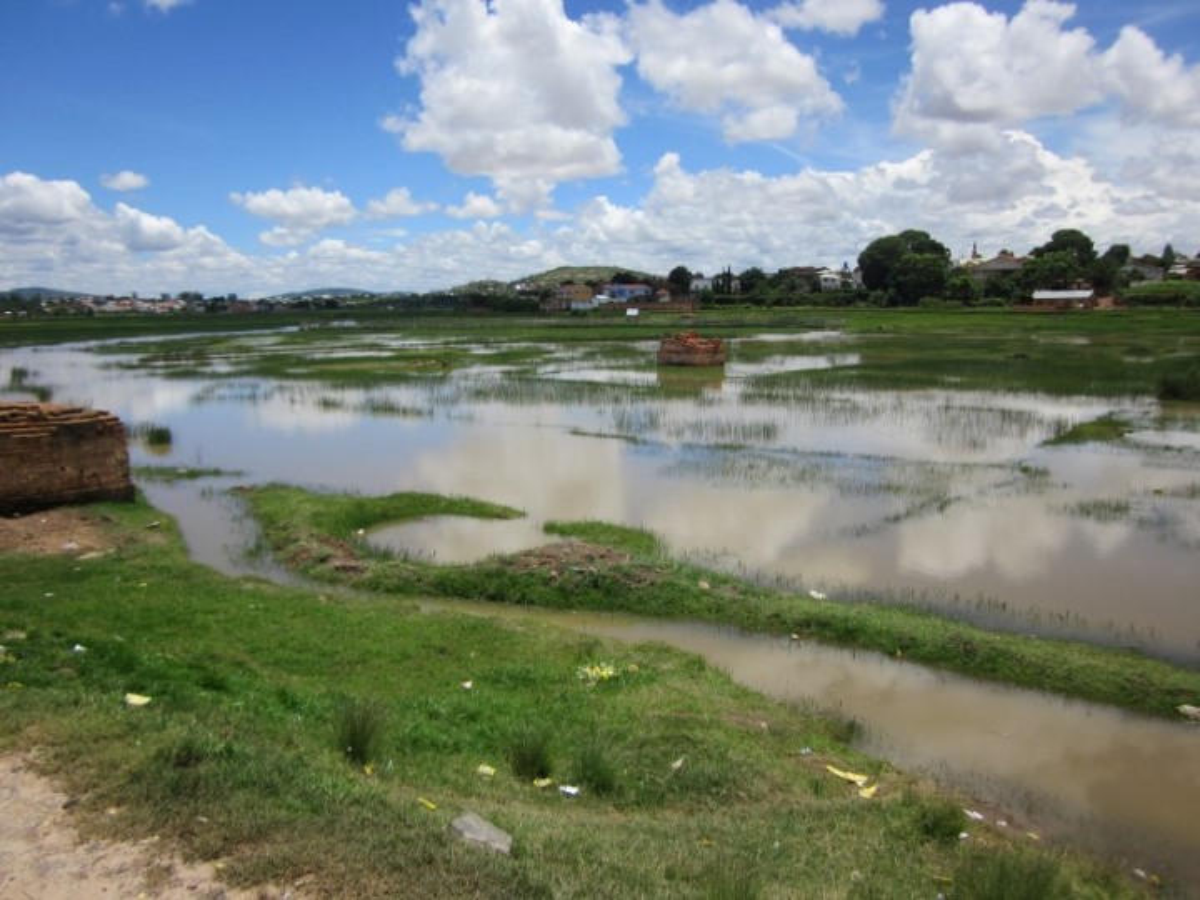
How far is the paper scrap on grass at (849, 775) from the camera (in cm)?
676.2
